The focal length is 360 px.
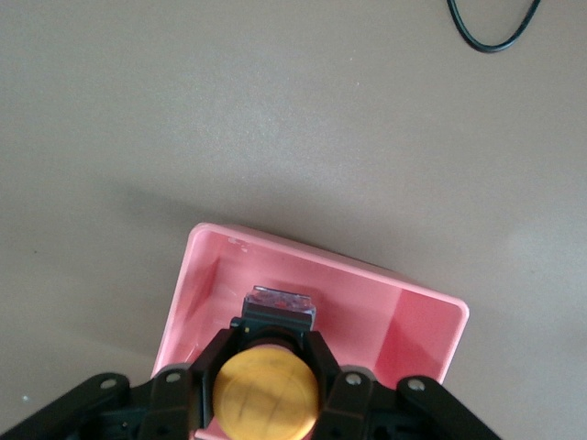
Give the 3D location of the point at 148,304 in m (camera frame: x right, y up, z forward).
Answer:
(-0.102, -0.058, 0.244)

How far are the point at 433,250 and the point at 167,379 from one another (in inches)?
7.62

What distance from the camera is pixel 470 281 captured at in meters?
0.250

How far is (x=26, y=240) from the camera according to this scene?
0.236 metres

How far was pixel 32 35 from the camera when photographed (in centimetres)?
22.1

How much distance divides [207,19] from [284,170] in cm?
10.6

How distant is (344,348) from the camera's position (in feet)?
0.826

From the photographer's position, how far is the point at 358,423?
0.087 metres

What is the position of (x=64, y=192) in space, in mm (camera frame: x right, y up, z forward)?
(-153, 19, 233)

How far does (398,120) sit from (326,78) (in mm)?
55

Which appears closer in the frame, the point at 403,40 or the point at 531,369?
the point at 403,40

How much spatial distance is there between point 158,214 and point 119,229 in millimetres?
28

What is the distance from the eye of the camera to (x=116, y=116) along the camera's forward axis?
8.99 inches

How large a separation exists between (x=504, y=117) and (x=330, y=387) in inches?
8.40

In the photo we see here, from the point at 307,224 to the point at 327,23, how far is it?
13.0 cm

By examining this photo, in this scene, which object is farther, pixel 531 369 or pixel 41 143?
pixel 531 369

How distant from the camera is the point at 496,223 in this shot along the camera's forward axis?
246 millimetres

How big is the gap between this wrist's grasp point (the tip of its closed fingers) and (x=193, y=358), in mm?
100

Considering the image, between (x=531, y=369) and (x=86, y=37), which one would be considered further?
(x=531, y=369)

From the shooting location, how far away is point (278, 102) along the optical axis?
0.231 meters

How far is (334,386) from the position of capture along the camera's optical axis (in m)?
0.112

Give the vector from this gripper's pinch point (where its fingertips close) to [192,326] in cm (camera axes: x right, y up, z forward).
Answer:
(-5.2, -0.4, 5.1)

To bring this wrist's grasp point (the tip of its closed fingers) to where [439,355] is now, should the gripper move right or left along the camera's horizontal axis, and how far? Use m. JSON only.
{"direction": "right", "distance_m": 0.087}

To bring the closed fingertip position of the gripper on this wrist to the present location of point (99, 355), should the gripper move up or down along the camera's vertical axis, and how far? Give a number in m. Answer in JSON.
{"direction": "down", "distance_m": 0.034}

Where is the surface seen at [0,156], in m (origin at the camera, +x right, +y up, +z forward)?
(-0.192, 0.042, 0.229)
